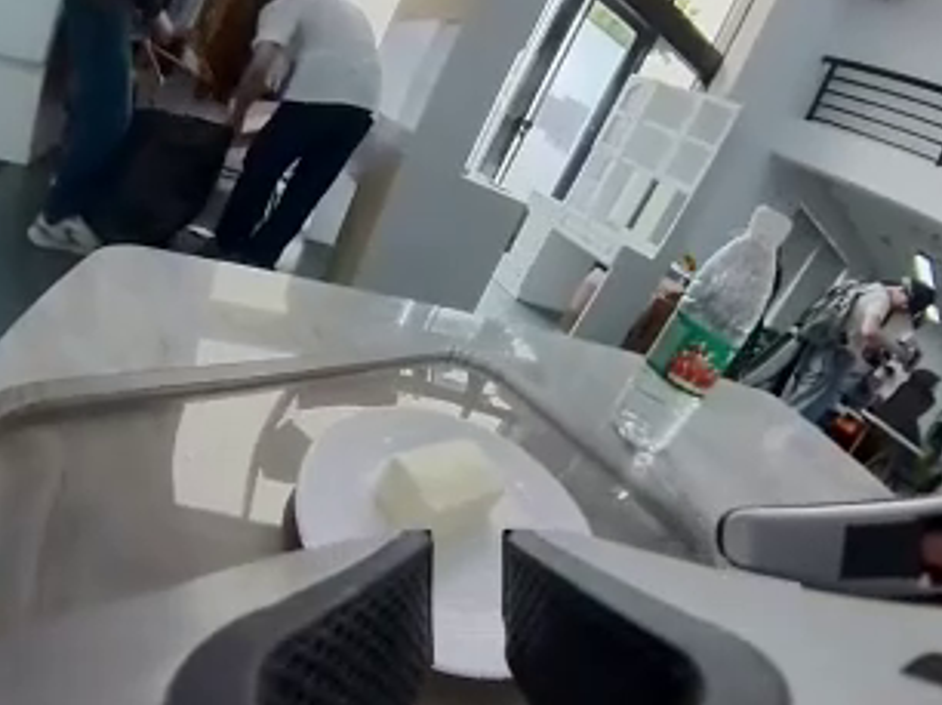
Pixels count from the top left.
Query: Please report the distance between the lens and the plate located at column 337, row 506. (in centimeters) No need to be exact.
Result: 19
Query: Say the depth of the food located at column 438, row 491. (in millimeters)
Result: 198
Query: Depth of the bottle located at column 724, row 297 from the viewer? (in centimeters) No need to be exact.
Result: 35
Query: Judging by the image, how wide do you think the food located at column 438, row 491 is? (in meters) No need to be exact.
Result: 0.06
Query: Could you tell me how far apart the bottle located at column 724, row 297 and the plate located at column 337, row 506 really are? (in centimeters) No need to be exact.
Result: 33
